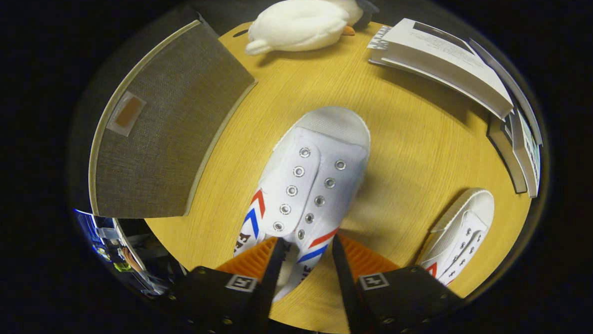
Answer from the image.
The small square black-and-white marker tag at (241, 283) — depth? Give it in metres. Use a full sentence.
The distance between the lens and the small square black-and-white marker tag at (241, 283) is 0.061m.

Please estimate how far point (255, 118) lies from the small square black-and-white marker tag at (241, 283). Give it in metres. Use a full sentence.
distance from point (255, 118) to the small square black-and-white marker tag at (241, 283) is roughly 0.205m

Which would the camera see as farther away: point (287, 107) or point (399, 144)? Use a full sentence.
From the camera's viewpoint, the farther of point (287, 107) and point (399, 144) is point (287, 107).

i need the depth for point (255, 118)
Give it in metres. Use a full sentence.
Point (255, 118) has a depth from the camera of 0.207m.

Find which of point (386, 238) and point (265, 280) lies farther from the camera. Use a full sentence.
Of point (386, 238) and point (265, 280), the more distant from the viewpoint is point (386, 238).

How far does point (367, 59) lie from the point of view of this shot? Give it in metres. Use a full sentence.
From the viewpoint of this photo, point (367, 59) is 0.190m away.

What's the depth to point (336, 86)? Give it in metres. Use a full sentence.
The estimated depth of point (336, 86) from the camera is 0.191m.

